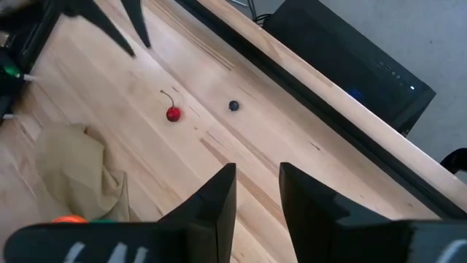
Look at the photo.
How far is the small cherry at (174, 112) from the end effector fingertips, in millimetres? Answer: 288
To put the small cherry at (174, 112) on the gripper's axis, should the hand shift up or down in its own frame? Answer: down
